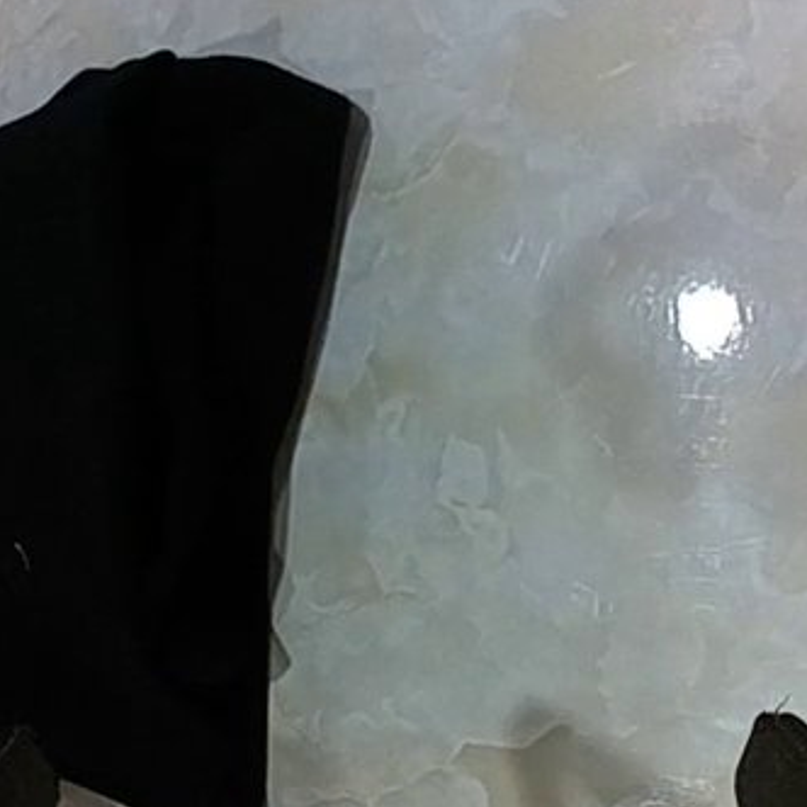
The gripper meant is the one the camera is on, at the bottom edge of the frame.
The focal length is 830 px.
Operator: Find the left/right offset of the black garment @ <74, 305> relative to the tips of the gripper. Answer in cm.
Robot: left 8
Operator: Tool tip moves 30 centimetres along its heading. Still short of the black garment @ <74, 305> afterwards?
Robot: nope
